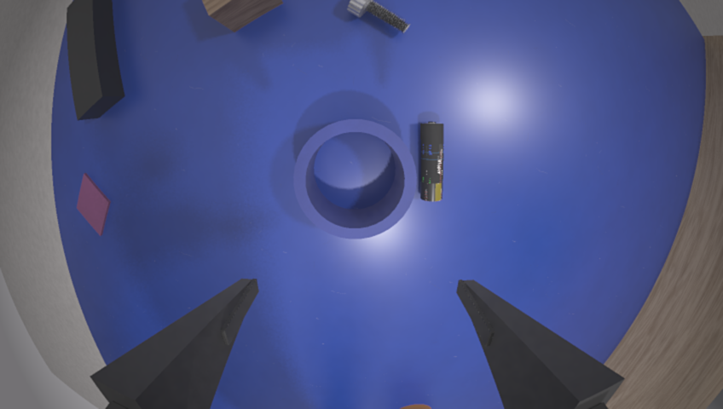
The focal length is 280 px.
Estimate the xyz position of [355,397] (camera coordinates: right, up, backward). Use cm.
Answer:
(-0.9, -30.1, -36.0)

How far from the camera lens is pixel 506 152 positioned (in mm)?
253

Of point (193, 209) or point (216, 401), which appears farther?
point (216, 401)

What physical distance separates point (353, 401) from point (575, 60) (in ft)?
1.85

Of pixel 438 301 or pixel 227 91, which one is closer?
pixel 227 91

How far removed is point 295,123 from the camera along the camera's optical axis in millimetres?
240

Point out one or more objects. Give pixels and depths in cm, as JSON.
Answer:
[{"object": "block", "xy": [98, 60], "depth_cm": 17.0}, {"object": "bolt", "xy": [378, 11], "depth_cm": 19.5}, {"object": "battery", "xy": [431, 161], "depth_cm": 23.4}, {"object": "tile", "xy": [93, 204], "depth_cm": 24.8}]

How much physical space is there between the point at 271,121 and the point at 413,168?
13.5 cm

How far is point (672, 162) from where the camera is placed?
260mm

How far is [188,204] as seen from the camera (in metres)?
0.26

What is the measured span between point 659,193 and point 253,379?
0.74 metres

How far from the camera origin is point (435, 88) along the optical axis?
23.3 centimetres

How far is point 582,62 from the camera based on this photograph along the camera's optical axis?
221 mm

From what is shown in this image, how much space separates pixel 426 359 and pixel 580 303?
26.6 centimetres

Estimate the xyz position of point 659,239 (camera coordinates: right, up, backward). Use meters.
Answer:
(0.569, -0.066, -0.305)

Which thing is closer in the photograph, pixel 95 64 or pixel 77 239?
pixel 95 64

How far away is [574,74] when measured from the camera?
226 mm

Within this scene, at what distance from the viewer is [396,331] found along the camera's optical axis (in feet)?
1.04
